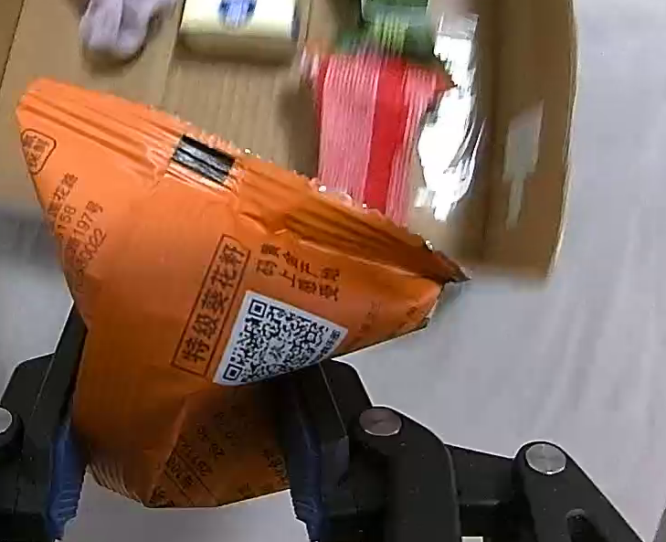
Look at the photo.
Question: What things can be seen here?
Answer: Orange packet, black gripper, cardboard box, red-and-pink wrapped item, green item, pale yellow item, greyish-purple item

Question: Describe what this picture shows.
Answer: A black gripper holds an orange packet with a QR code on it, near an open cardboard box with several items inside, over a pale surface.

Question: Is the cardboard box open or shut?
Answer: Open

Question: Measure how far the white-clothed table seen at (635, 188) and the red packet seen at (369, 132) are from each other. (in metres) Roughly is fine. Answer in JSON.
Answer: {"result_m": 0.20}

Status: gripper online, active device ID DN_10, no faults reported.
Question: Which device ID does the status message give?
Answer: The active device ID is DN_10.

